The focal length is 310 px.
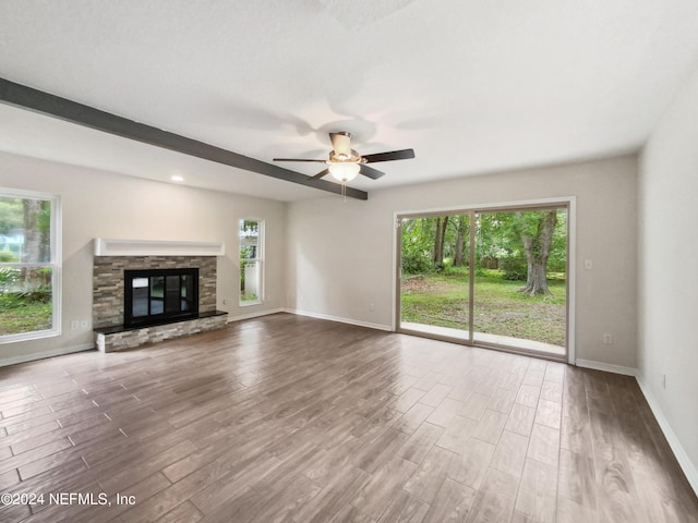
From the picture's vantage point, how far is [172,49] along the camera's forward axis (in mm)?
1887

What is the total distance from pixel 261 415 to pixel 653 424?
336cm

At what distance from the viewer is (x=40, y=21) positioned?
1.66 metres

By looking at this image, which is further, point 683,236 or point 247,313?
point 247,313

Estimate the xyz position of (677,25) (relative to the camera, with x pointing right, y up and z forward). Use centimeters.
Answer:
(175, 126, 163)

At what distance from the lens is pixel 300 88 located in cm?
231

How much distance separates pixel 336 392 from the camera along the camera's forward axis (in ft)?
10.3

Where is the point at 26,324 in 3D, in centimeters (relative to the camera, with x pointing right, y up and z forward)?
(-424, -83, 402)

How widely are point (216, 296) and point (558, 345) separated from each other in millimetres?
5945

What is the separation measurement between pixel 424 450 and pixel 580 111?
3.04 meters

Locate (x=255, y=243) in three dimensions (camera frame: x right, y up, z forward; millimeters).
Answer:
(-2086, 403, 6836)

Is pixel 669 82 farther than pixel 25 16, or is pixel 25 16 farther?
pixel 669 82

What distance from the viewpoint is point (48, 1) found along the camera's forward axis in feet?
5.04

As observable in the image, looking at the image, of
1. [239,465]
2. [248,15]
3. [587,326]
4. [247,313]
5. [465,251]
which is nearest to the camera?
[248,15]

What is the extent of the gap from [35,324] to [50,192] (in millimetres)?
1783

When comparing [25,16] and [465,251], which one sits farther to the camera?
[465,251]

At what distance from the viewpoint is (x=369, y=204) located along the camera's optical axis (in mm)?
5895

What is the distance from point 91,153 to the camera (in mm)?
3697

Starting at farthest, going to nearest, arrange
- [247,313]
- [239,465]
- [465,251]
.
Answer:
[247,313], [465,251], [239,465]

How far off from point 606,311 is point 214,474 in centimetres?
454

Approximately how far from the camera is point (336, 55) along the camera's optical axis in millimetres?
1921

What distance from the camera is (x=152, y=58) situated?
1973mm

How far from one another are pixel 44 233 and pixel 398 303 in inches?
212
